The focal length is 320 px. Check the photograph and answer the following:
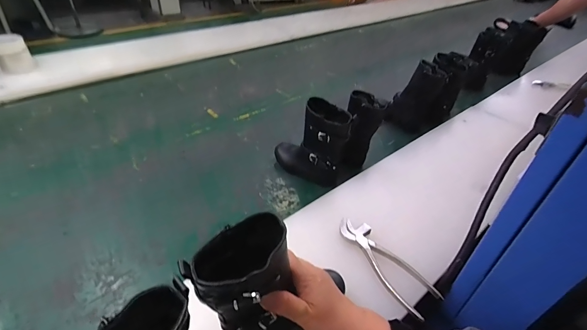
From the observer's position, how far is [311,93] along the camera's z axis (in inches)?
42.60

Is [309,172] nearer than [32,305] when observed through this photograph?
No

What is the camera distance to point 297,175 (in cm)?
74.6

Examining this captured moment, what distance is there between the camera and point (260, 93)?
1084 millimetres

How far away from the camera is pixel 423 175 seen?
0.888 metres

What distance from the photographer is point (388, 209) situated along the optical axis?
847mm

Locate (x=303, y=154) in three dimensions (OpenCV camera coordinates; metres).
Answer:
(0.023, -0.024, 0.717)

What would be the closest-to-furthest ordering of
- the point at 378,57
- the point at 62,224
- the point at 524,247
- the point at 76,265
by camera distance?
the point at 524,247 → the point at 76,265 → the point at 62,224 → the point at 378,57

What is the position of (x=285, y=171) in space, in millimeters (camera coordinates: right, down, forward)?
(-18, 16, 767)

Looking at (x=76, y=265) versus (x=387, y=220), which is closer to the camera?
(x=76, y=265)

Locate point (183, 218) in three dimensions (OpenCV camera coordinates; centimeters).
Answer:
(-21.6, 10.4, 62.6)

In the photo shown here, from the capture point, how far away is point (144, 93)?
3.456 ft

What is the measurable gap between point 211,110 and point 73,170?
393 millimetres

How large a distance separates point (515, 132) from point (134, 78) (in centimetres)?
120.3

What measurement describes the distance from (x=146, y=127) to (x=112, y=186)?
0.822 ft

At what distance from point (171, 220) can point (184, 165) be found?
17.6cm

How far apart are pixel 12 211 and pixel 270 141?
1.848 ft

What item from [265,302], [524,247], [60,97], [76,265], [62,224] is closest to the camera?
[265,302]

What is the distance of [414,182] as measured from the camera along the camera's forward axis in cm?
87.5

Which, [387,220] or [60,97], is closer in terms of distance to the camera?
[387,220]

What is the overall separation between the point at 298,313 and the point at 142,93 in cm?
95.1

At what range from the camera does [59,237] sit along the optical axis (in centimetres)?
59.0

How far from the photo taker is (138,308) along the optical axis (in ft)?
0.842
